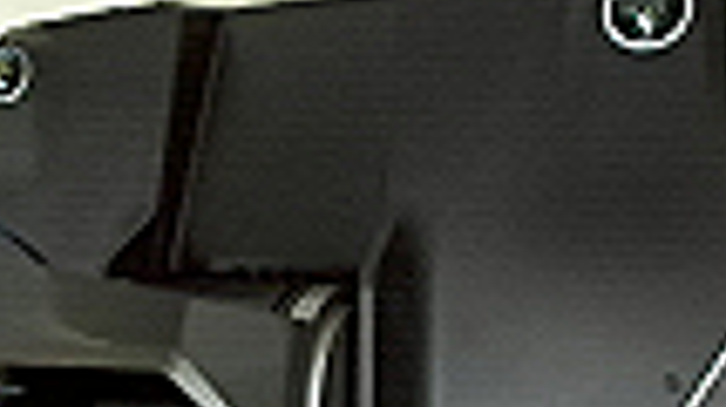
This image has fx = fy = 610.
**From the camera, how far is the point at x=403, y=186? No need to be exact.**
Close to 16in.

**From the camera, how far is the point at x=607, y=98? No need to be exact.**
Close to 15in.

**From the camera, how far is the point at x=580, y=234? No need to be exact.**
Close to 15in.

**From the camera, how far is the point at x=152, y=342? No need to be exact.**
Close to 10in.

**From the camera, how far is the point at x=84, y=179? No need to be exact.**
Close to 21in.

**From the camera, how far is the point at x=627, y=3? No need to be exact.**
Close to 15in.

